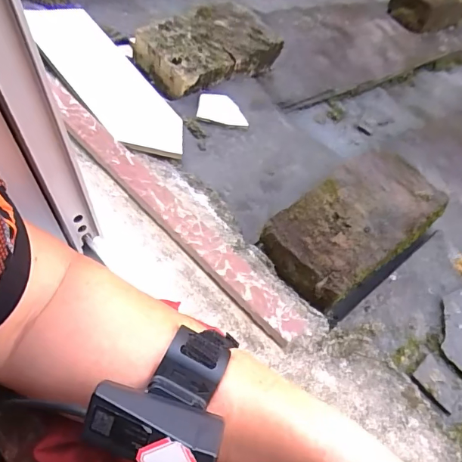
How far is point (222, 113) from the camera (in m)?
0.60
